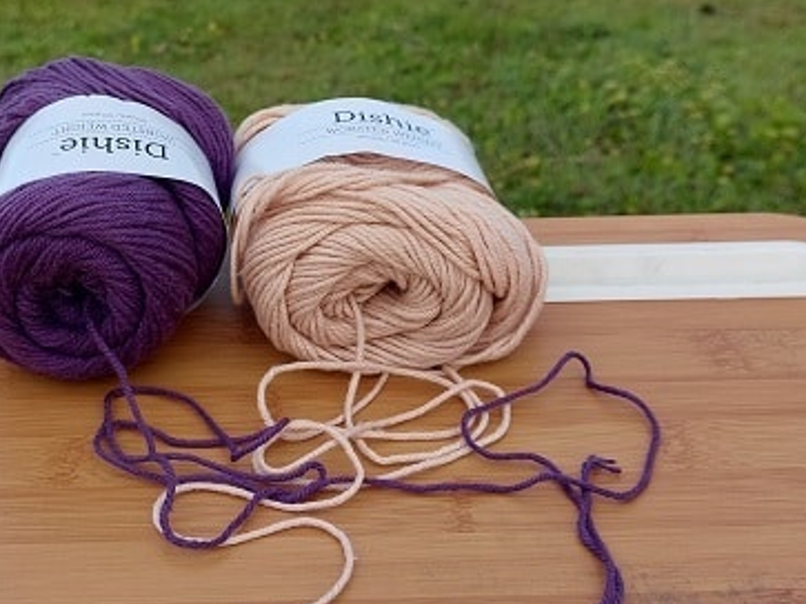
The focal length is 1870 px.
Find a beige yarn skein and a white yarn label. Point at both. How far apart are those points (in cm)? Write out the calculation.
Beige yarn skein: pixel (383, 260), depth ≈ 52.4 cm
White yarn label: pixel (356, 138), depth ≈ 54.8 cm
Gap in the image plane ≈ 3.5 cm
Depth gap = 54.8 - 52.4 = 2.4 cm
Total distance = √(gap in the image plane² + depth gap²) = √(3.5² + 2.4²) = 4.2 cm
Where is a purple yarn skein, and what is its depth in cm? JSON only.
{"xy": [85, 232], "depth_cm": 51.1}
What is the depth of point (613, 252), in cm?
61.0
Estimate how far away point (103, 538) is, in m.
0.478
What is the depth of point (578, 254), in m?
0.610
